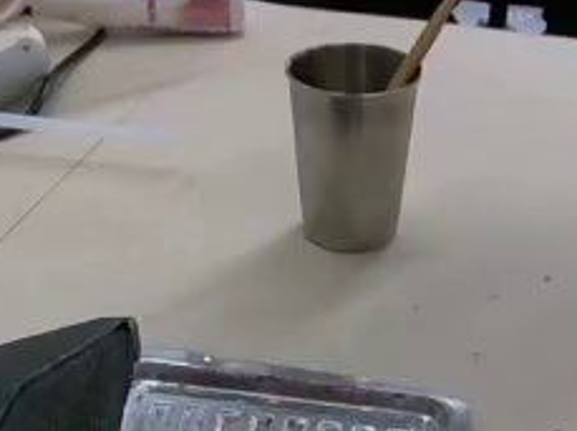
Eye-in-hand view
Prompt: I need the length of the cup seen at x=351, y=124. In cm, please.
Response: ~9.7 centimetres

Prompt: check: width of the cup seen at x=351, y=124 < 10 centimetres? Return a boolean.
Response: true

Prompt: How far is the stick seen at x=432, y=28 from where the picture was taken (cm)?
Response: ~44.8 centimetres

